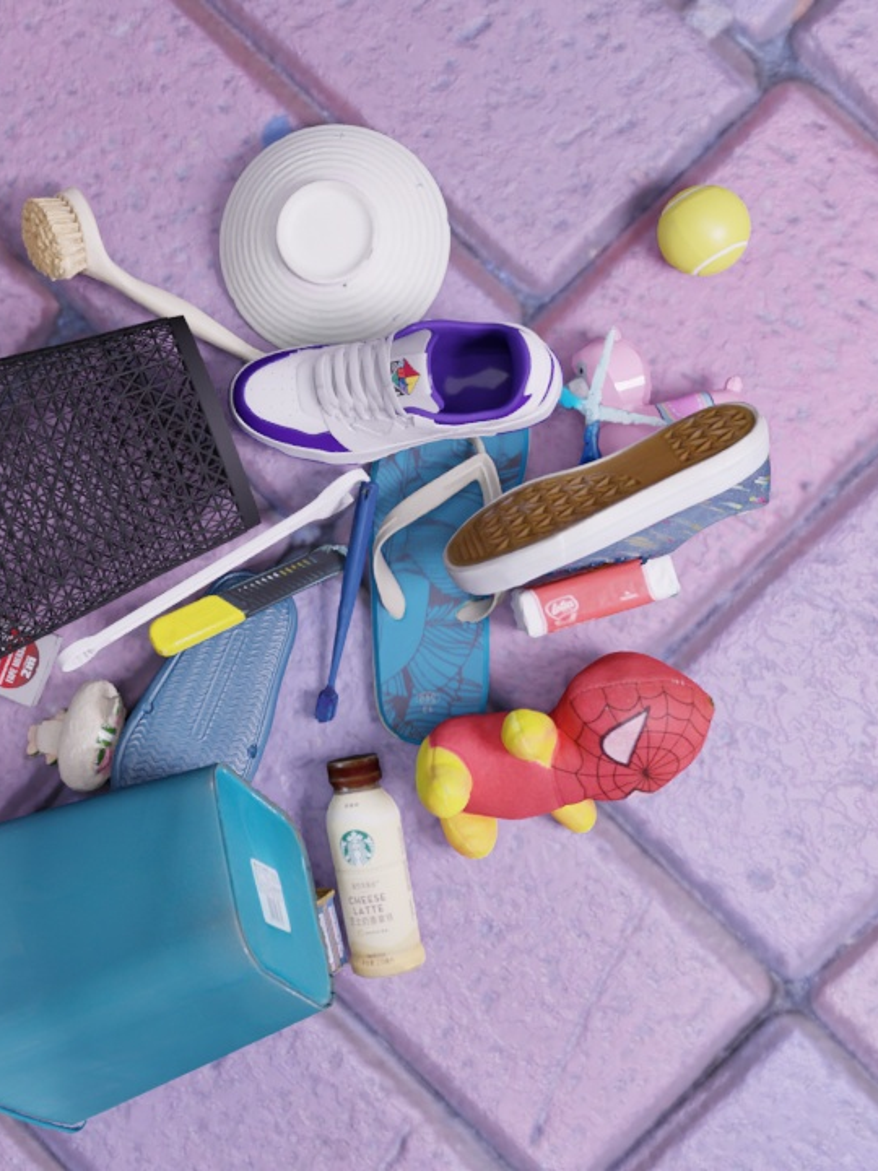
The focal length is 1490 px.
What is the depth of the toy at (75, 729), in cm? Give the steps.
Edge pixels: (90, 681), (90, 792)
Actual size across the view ≈ 8.5 cm
Apparent size = 792 - 681 = 111 px
Distance = focal length × actual size / apparent size = 1490 × 8.5 / 111 = 114.1 cm
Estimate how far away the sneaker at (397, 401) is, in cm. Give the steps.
Edge pixels: (240, 424), (557, 359)
Actual size across the view ≈ 23.0 cm
Apparent size = √((557 - 240)² + (424 - 359)²) = 324 px
Distance = focal length × actual size / apparent size = 1490 × 23.0 / 324 = 105.8 cm
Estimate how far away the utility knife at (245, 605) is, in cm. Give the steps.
Edge pixels: (151, 644), (343, 551)
Actual size across the view ≈ 16.0 cm
Apparent size = √((343 - 151)² + (644 - 551)²) = 213 px
Distance = focal length × actual size / apparent size = 1490 × 16.0 / 213 = 111.9 cm
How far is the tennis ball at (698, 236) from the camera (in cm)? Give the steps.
Edge pixels: (656, 230), (751, 230)
Actual size across the view ≈ 7.0 cm
Apparent size = 751 - 656 = 95 px
Distance = focal length × actual size / apparent size = 1490 × 7.0 / 95 = 109.8 cm
